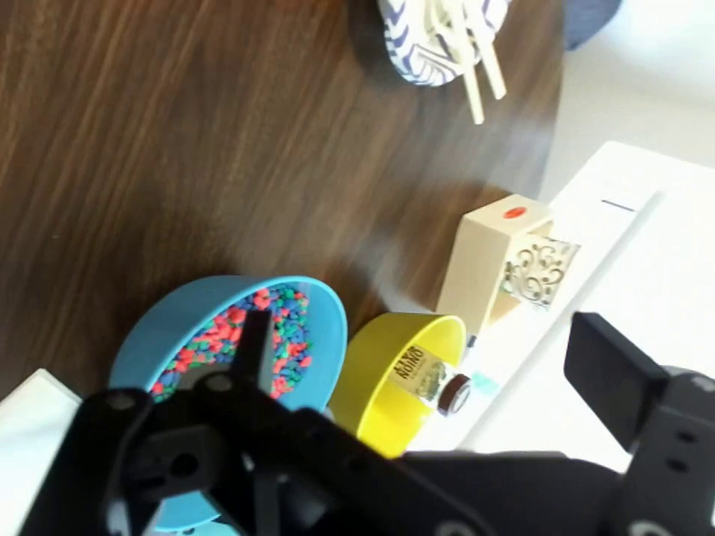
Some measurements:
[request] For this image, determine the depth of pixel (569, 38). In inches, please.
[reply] 59.6
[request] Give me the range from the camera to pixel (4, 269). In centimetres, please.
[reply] 24.6
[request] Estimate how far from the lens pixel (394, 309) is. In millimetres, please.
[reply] 584
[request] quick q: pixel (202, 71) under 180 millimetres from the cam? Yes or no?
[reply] No
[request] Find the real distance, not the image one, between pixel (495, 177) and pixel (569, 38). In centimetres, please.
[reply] 109.7
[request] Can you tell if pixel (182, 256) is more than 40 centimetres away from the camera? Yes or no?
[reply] No
